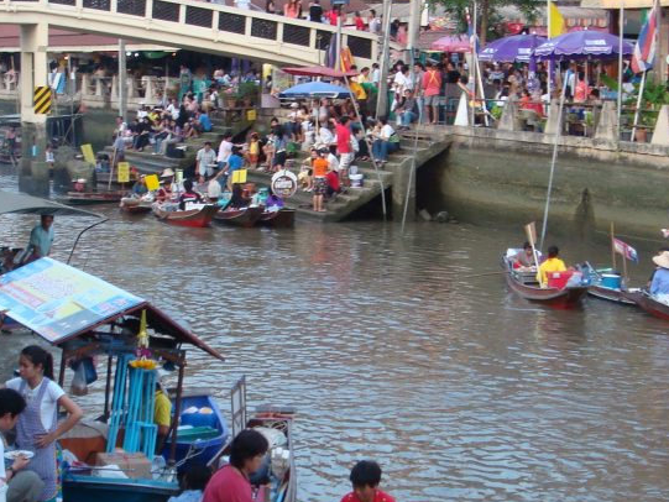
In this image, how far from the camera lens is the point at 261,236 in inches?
1175

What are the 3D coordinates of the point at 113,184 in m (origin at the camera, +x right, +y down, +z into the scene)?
(-5.60, -1.67, 36.15)

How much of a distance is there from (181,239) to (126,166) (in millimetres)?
7287

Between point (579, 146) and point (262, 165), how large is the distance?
908 cm

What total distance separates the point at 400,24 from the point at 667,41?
12594 millimetres

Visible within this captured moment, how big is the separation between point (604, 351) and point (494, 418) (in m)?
3.93

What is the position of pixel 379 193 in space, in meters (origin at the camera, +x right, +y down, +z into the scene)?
(1.02, -1.31, 32.82)

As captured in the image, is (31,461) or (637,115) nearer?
(31,461)

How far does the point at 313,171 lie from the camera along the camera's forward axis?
33.5 meters

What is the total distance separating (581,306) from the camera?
21538mm

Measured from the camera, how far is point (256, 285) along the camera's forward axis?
2358cm

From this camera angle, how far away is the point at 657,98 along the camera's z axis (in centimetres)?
3014

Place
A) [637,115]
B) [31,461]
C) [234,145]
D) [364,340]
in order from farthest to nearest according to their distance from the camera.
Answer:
[234,145] > [637,115] > [364,340] > [31,461]

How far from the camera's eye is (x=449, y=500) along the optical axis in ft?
41.1

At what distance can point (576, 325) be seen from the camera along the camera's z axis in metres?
20.5

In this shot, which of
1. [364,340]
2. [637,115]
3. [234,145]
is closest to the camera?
[364,340]

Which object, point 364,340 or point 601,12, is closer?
point 364,340

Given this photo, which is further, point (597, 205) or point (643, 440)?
point (597, 205)

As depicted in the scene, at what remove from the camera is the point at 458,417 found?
15.4 meters

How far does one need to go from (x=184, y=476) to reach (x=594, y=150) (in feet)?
69.8

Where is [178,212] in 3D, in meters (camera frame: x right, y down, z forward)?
(-3.38, -0.84, 31.03)

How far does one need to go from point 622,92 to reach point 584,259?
16.2ft

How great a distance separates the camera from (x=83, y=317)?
1099 cm
